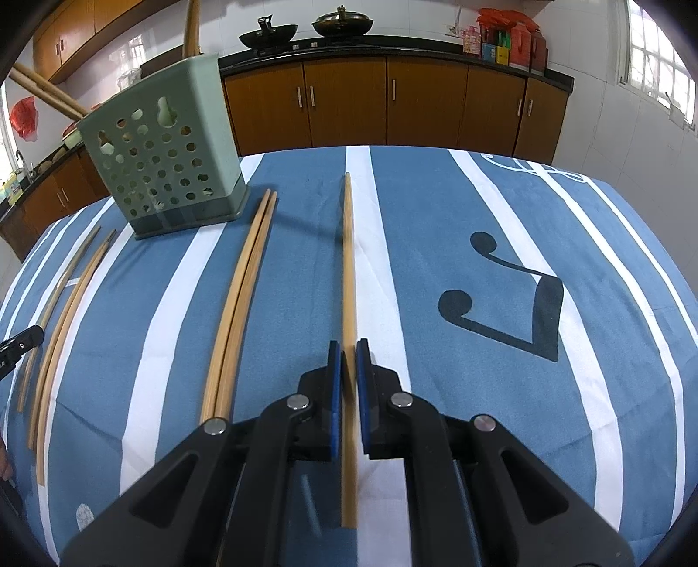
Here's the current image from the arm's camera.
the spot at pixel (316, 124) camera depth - 1118 millimeters.
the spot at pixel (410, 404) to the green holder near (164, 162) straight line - 225 millimeters.
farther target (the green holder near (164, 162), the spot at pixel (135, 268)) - The spot at pixel (135, 268).
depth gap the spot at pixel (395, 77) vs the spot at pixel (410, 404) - 876 millimeters.
